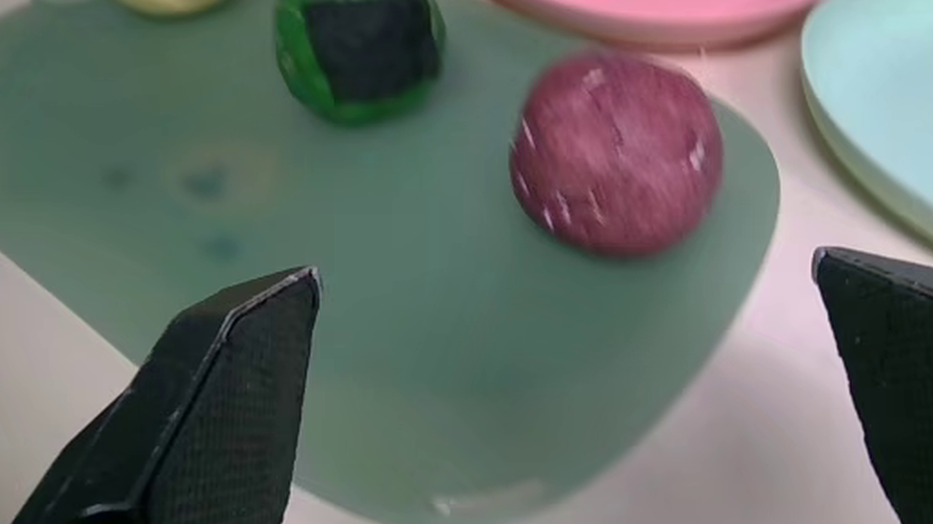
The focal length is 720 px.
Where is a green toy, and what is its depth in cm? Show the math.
Location: (356, 20)
Opposite edges: (277, 60), (441, 20)
Span in the image = √((441 - 277)² + (60 - 20)²) = 169 px
True span ≈ 5.7 cm
Distance from the camera = focal length · true span / span in the image = 720 · 5.7 / 169 = 24.3 cm
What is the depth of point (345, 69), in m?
0.236
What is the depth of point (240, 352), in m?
0.074
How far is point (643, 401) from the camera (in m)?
0.186
